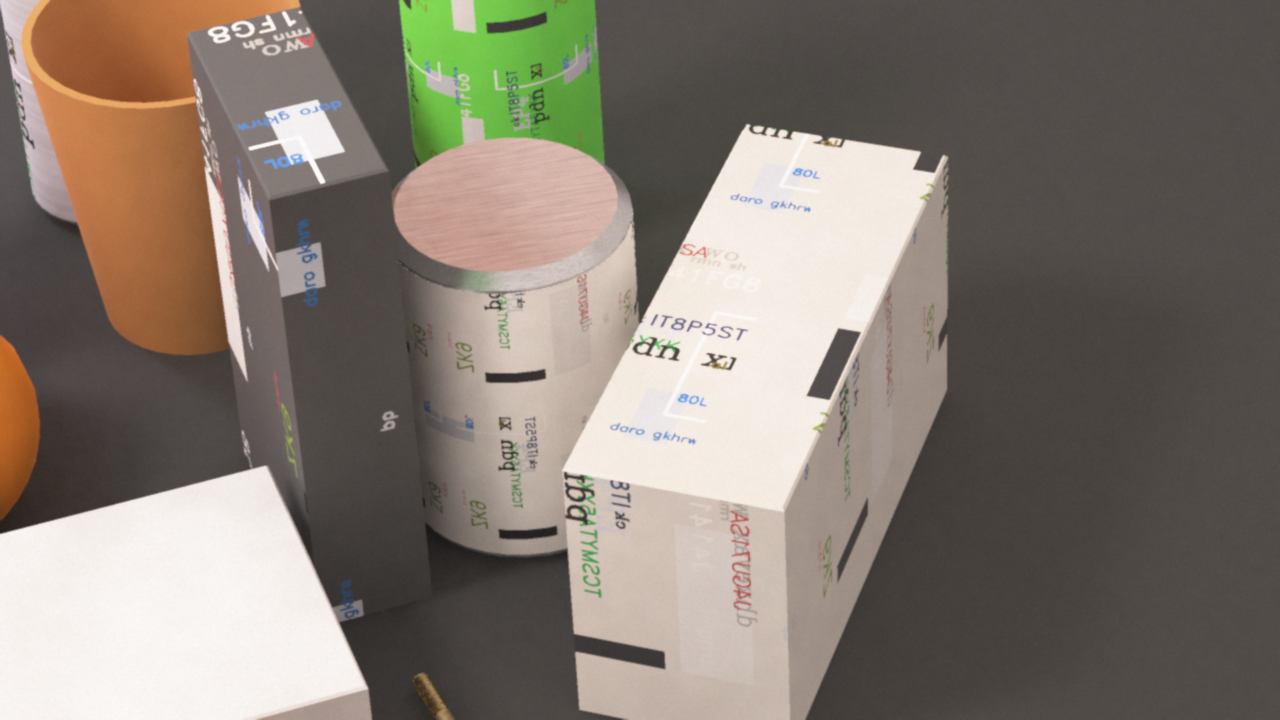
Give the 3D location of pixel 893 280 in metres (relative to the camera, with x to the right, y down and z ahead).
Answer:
(0.074, -0.023, 1.185)

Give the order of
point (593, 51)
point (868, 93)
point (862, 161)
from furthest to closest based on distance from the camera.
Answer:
1. point (868, 93)
2. point (593, 51)
3. point (862, 161)

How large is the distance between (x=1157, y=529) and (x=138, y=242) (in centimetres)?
33.3

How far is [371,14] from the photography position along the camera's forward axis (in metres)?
1.468

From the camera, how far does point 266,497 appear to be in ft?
3.891

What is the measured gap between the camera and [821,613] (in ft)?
3.832

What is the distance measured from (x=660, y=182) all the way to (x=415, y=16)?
5.03 inches

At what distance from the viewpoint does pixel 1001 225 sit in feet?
4.438

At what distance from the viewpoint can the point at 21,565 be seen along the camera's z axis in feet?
3.829

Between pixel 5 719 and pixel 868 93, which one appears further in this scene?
pixel 868 93

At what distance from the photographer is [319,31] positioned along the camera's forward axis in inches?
57.51

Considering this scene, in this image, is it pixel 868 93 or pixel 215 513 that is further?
pixel 868 93

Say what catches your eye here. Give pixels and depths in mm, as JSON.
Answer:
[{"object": "bolt", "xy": [431, 698], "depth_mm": 1176}, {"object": "box", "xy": [759, 432], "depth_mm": 1129}]

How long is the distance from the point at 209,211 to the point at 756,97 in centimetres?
23.1

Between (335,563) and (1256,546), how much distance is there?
27.7 cm

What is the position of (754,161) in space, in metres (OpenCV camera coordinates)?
(0.035, -0.060, 1.229)

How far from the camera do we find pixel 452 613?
1.214 m

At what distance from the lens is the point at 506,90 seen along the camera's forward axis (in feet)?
4.249
